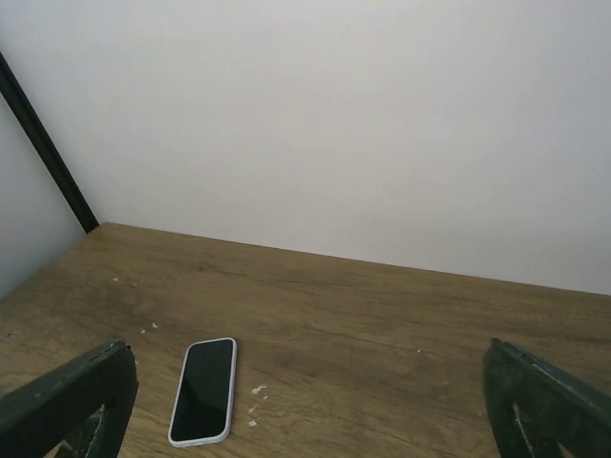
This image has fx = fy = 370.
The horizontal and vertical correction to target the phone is 13 cm to the left and 34 cm down.
